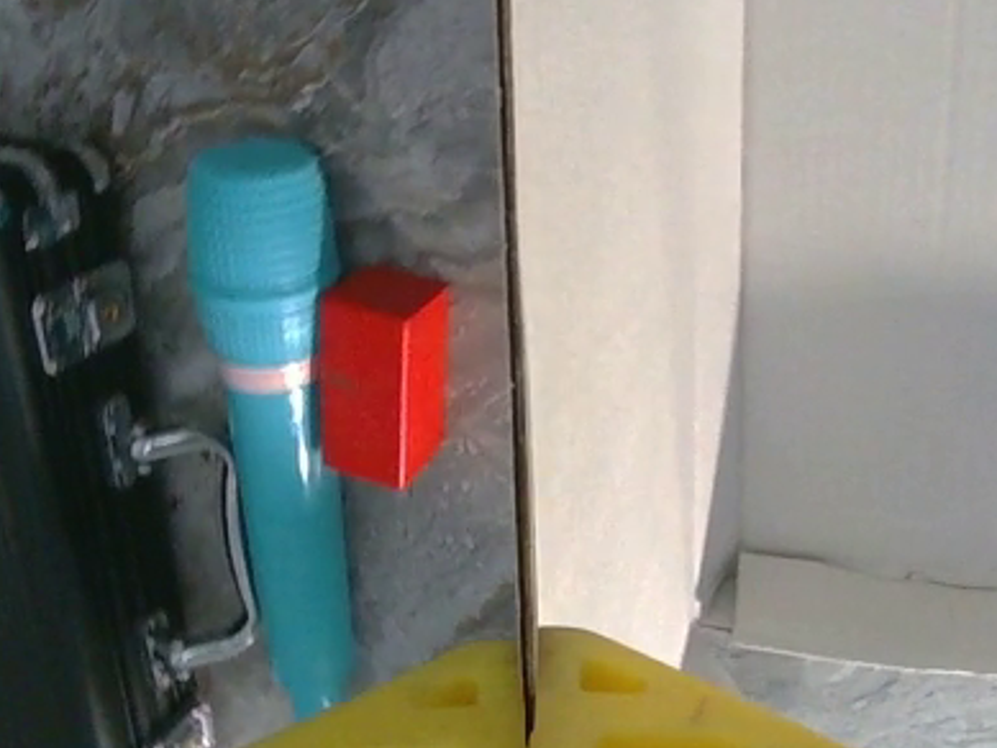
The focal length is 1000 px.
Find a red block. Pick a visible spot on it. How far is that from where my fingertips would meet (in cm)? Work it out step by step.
Where the fingertips would meet: at (529, 692), depth: about 9.3 cm
Red block: at (380, 365), depth: about 29.5 cm
Forward = object depth - fingertip depth = 29.5 - 9.3 = 20.2 cm
Right of the fingertips: about -4.2 cm
Down from the fingertips: about -2.0 cm
Straight-line distance = sqrt(forward^2 + right^2 + down^2) = sqrt(20.2^2 + (-4.2)^2 + (-2.0)^2) = 20.7 cm
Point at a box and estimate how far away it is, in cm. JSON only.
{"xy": [921, 19], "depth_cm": 22.8}
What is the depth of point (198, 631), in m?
0.412
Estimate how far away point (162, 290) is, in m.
0.358
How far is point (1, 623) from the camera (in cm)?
36.1
